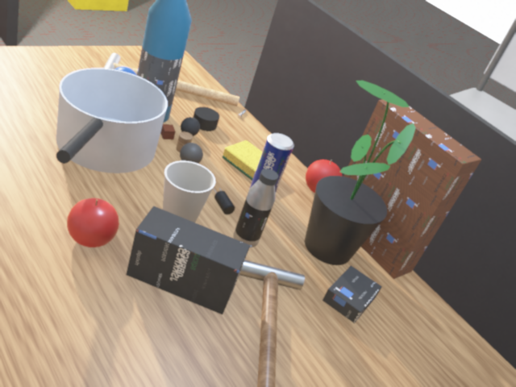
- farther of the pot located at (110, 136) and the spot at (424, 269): The spot at (424, 269).
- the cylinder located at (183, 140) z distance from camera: 1185 mm.
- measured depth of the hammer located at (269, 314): 878 mm.
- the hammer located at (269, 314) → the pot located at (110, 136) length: 430 mm.
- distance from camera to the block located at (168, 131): 1216 mm.
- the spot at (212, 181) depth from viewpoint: 1004 mm.
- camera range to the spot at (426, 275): 1483 mm.
